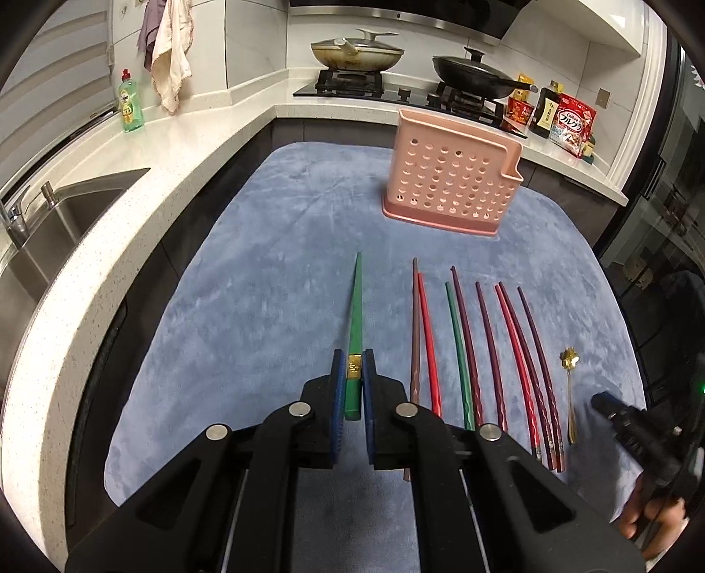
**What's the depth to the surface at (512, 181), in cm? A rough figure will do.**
The surface at (512, 181) sits about 31 centimetres away.

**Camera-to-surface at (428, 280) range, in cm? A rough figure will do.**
About 31 centimetres from the camera.

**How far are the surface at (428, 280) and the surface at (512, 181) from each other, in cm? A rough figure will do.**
About 19 centimetres.

